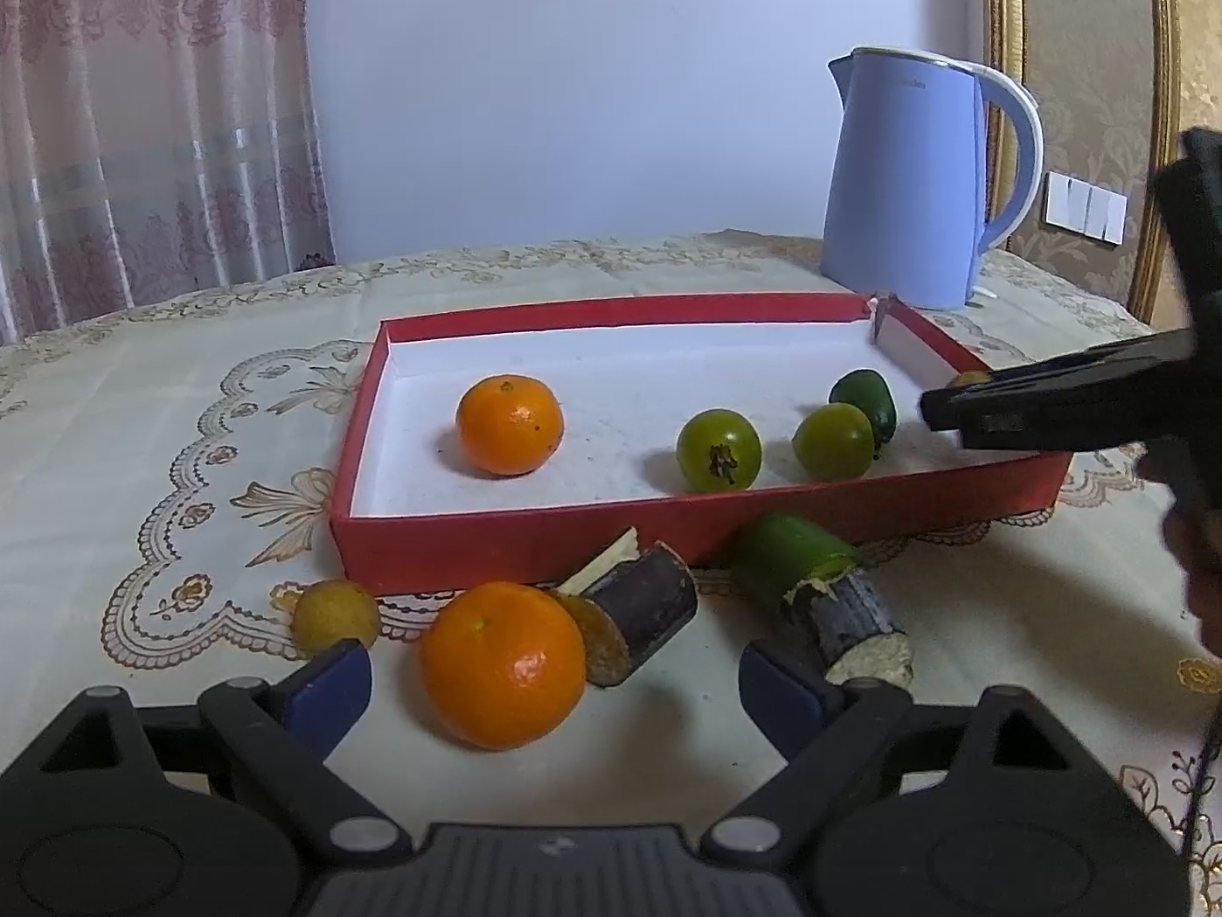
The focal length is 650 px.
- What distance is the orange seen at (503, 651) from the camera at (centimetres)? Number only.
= 15.2
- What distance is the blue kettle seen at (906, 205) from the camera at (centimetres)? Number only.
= 45.4
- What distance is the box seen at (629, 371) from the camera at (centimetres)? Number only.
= 35.0
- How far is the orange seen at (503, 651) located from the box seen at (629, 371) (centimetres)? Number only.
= 23.0
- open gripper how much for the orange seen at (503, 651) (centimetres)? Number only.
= 4.1
